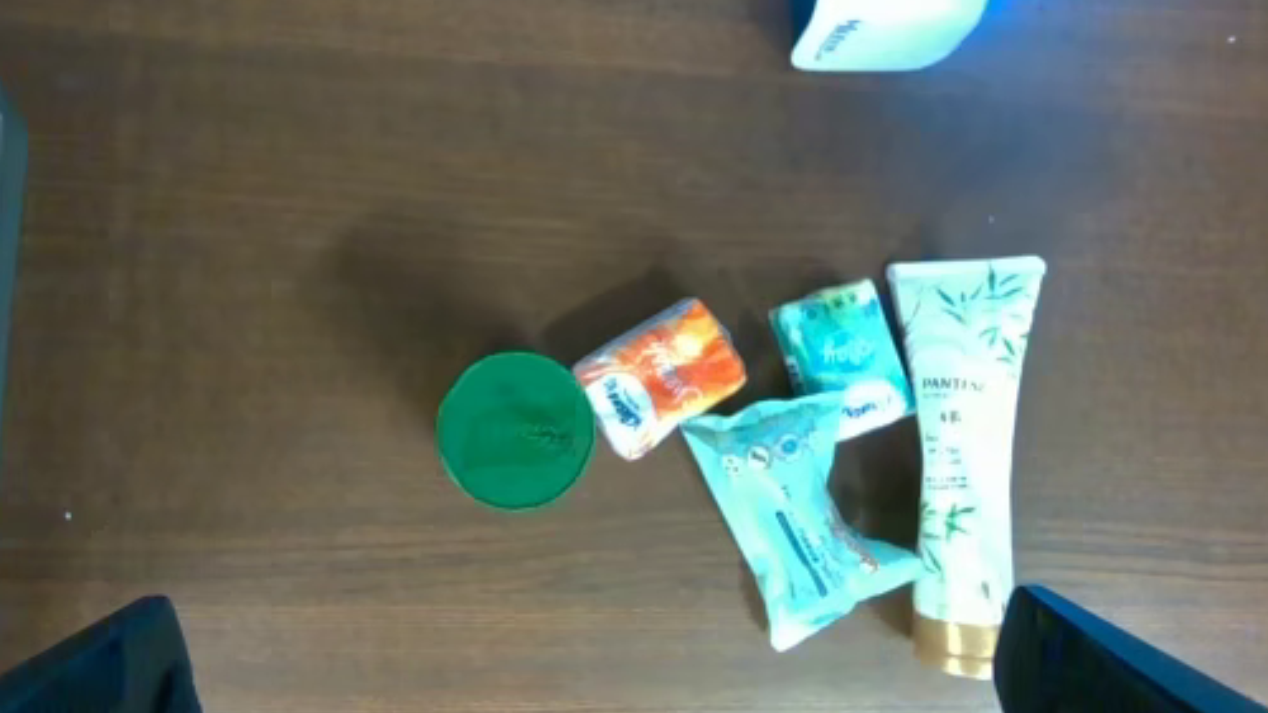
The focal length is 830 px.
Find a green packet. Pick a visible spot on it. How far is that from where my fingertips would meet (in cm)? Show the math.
Where the fingertips would meet: at (592, 639), depth ≈ 9.5 cm
Green packet: at (835, 341), depth ≈ 41.7 cm
Ahead = object depth − fingertip depth = 41.7 − 9.5 = 32.2 cm
Right of the fingertips ≈ 12.0 cm
Down from the fingertips ≈ -3.7 cm
Straight-line distance = √(ahead² + right² + down²) = √(32.2² + 12.0² + (-3.7)²) = 34.6 cm
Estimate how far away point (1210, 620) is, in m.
0.473
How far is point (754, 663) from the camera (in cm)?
43.6
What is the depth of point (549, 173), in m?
0.432
